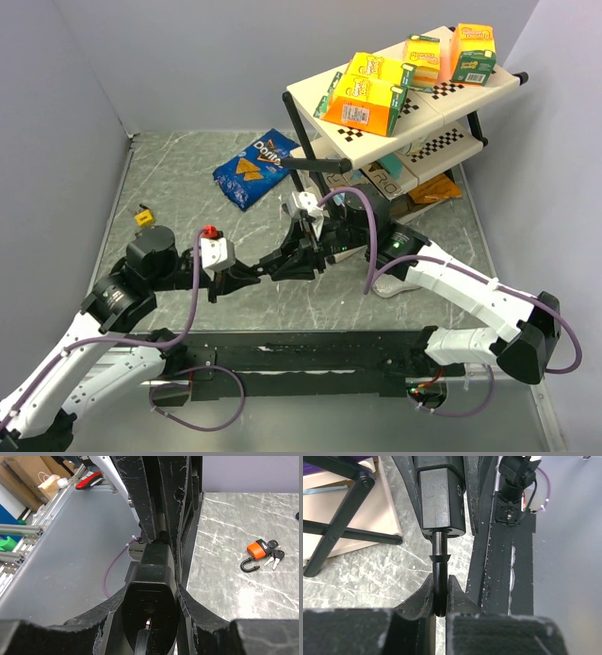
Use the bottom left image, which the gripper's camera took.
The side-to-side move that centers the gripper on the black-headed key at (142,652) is 0.1 cm left.
